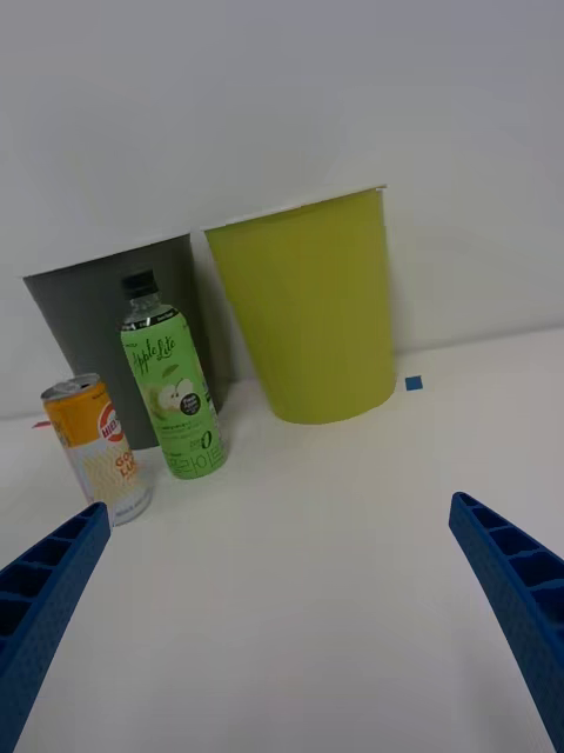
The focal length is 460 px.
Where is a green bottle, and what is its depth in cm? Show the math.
Position in the image: (159, 348)
Opposite edges: (135, 274), (202, 475)
Size in pixels = √((202 − 135)² + (475 − 274)²) = 212 px
Real size ≈ 20.4 cm
Depth = focal length × real size ÷ size in pixels = 460 × 20.4 ÷ 212 = 44.3 cm
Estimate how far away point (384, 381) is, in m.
0.522
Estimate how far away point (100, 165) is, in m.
0.586
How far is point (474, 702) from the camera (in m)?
0.217
